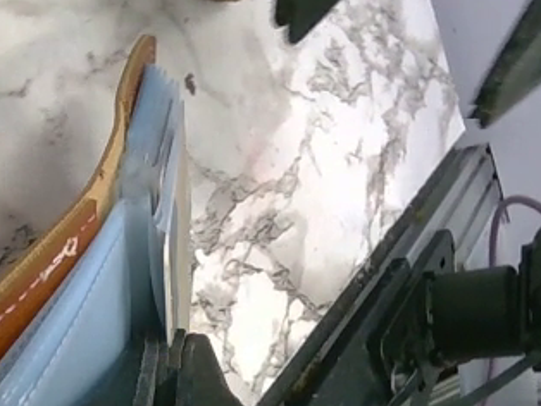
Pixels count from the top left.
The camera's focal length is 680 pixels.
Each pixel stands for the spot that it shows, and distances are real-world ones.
(1) Determine the distance from the spot at column 247, row 131 to the spot at column 428, row 295. No need to be exact.
Solution: Approx. 0.21 meters.
(2) I want to know how far the spot at column 453, row 195 is from the camera. No need to be exact.
Solution: Approx. 0.62 meters.
(3) For this image, determine the depth of the spot at column 428, row 295. No need to be exact.
Solution: Approx. 0.47 meters.
(4) I'd like the distance from the camera to the spot at column 360, row 226. No need to be exact.
Solution: Approx. 0.44 meters.
(5) At what distance from the camera does the spot at column 410, row 184 appear? No need to be exact.
Solution: Approx. 0.54 meters.
(6) Compute the depth of the spot at column 440, row 54 in camera coordinates. No need to be exact.
Solution: Approx. 0.68 meters.
